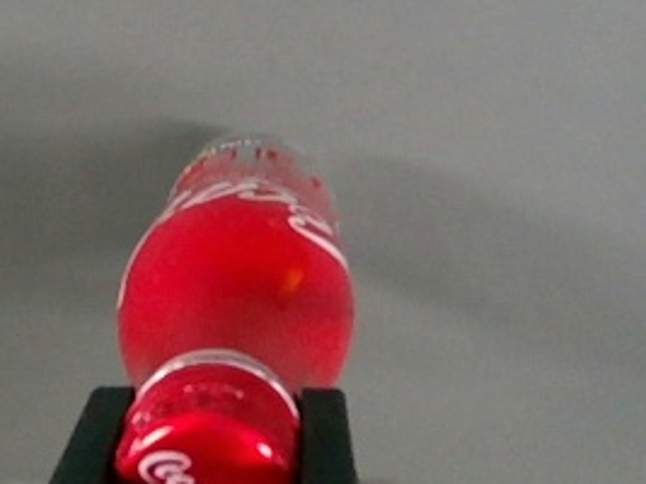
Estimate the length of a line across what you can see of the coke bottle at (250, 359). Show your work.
Actual size ≈ 4.5 cm
Endpoints: (125, 356), (342, 362)
Apparent size = √((342 − 125)² + (362 − 356)²) = 217 px
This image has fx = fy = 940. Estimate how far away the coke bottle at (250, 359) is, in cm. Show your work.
Distance = focal length × actual size ÷ apparent size = 940 × 4.5 ÷ 217 = 19.5 cm
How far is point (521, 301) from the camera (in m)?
0.394
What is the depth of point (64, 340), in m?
0.406
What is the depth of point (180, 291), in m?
0.185
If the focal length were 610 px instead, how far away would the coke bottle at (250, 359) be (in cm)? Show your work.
Distance = focal length × actual size ÷ apparent size = 610 × 4.5 ÷ 217 = 12.6 cm
